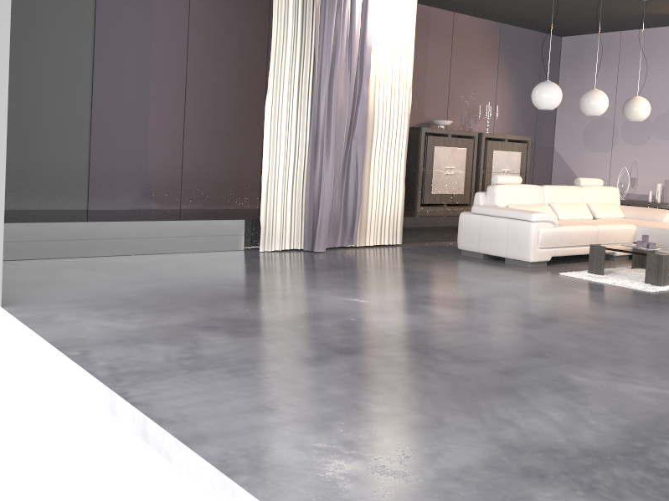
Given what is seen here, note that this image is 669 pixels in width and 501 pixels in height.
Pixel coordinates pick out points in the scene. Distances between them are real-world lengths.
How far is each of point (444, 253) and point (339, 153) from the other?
1.55 meters

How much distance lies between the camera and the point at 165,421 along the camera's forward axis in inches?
107

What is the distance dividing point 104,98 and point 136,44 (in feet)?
2.10

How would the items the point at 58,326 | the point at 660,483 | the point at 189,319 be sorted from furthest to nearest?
the point at 189,319, the point at 58,326, the point at 660,483

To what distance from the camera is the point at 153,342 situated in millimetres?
3743

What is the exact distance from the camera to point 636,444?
9.18 ft

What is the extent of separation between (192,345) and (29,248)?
2.84m

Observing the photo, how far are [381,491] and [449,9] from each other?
8.62 m

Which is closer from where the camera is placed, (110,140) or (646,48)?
(110,140)

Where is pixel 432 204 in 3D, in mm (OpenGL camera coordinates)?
(1312, 620, -9950)

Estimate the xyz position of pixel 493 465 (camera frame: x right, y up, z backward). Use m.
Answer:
(0.53, -0.71, -2.53)

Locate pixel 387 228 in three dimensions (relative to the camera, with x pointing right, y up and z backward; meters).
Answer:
(0.58, 0.24, -8.12)

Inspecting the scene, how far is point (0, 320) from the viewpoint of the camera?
4294 mm

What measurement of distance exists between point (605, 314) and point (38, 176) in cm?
506

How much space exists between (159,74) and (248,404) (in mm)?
5294

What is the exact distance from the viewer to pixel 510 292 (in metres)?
5.78

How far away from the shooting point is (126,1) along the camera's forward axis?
7104 mm

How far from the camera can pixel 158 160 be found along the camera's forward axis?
298 inches

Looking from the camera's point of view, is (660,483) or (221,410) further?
(221,410)

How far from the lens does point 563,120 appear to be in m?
11.6

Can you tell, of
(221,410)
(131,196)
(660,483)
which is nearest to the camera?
(660,483)

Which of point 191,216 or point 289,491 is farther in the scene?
point 191,216

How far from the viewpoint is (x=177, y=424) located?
270 centimetres
